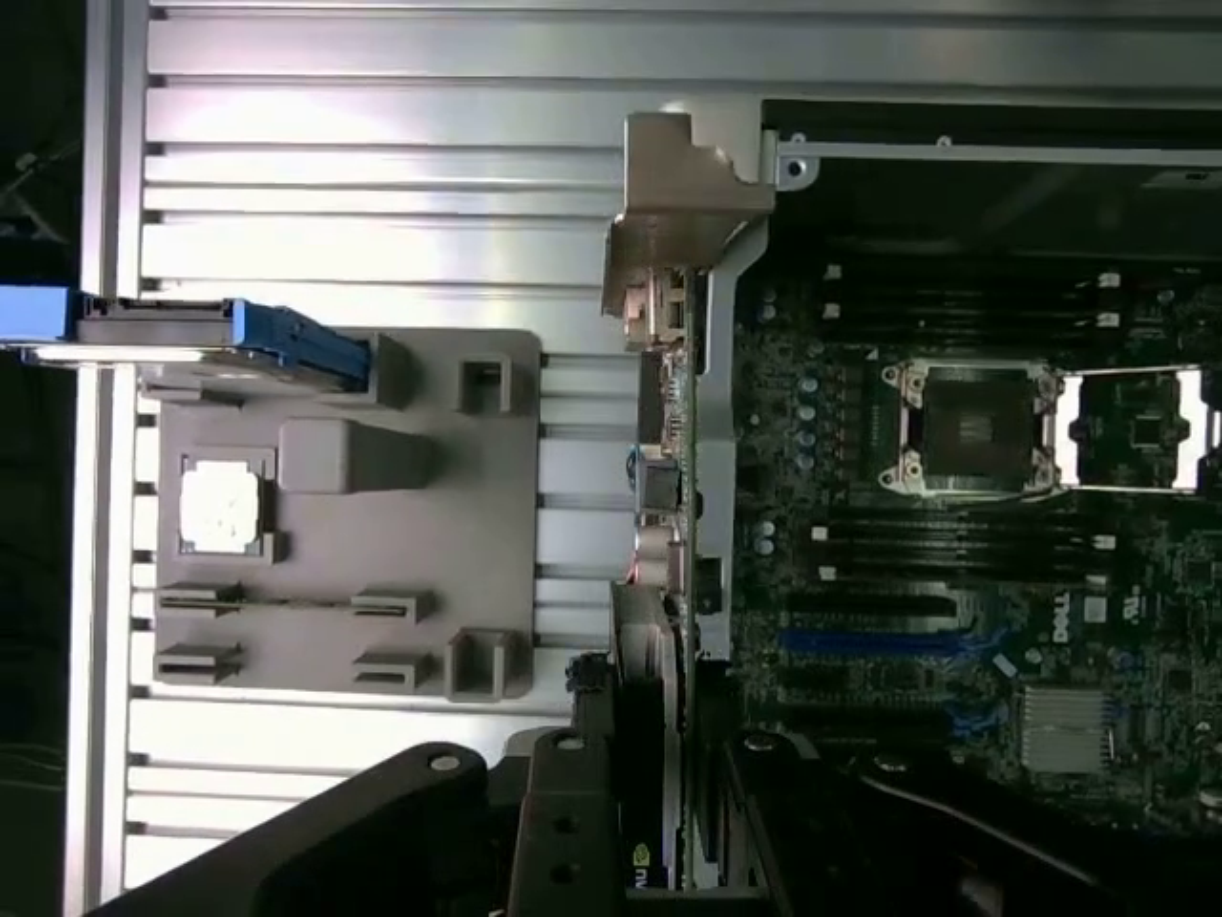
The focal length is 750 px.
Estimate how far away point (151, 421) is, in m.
0.439
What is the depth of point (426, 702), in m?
0.432
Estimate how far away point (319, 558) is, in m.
0.428
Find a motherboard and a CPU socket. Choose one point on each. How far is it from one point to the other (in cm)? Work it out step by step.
Motherboard: at (978, 505), depth: about 40.1 cm
CPU socket: at (974, 419), depth: about 40.0 cm
Offset in the image plane: about 4.6 cm
Depth offset = 40.1 - 40.0 = 0.1 cm
Distance = sqrt(offset in the image plane^2 + depth offset^2) = sqrt(4.6^2 + 0.1^2) = 4.6 cm
